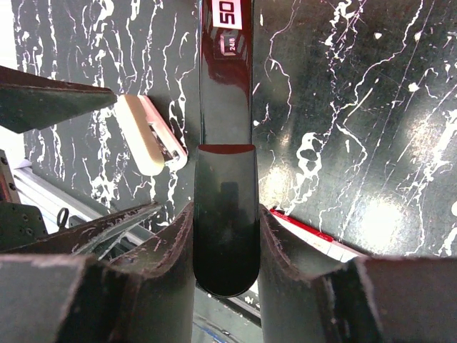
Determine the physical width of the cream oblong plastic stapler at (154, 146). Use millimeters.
Around 51 millimeters.

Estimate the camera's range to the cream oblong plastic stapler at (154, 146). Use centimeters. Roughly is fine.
Around 31 centimeters.

